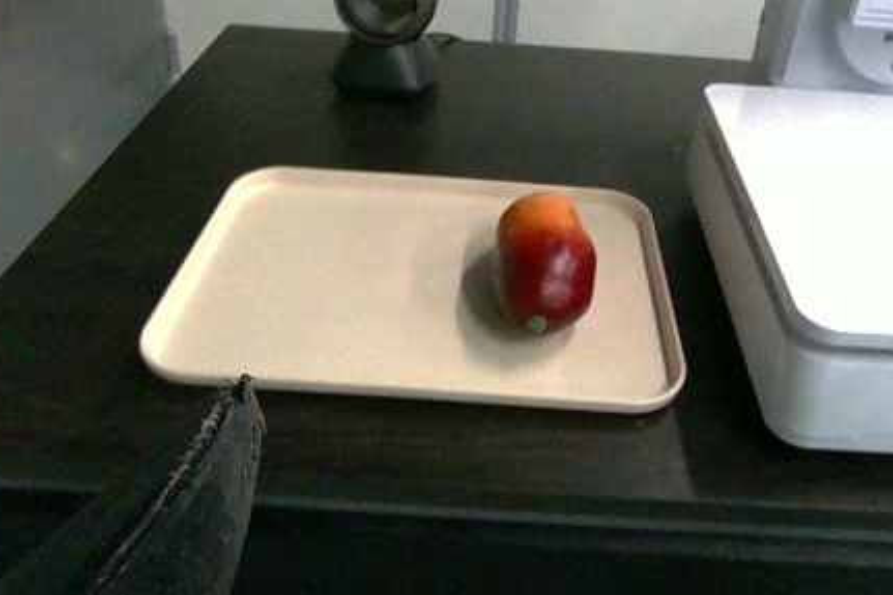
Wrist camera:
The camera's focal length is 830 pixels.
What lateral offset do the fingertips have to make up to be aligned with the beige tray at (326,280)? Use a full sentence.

Laterally, the beige tray at (326,280) lies away from the gripper tips by 12.3 cm to the left.

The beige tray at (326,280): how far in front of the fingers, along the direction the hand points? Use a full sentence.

Looking down the gripper's axis, the fingertips are behind the beige tray at (326,280) by 35.5 cm.

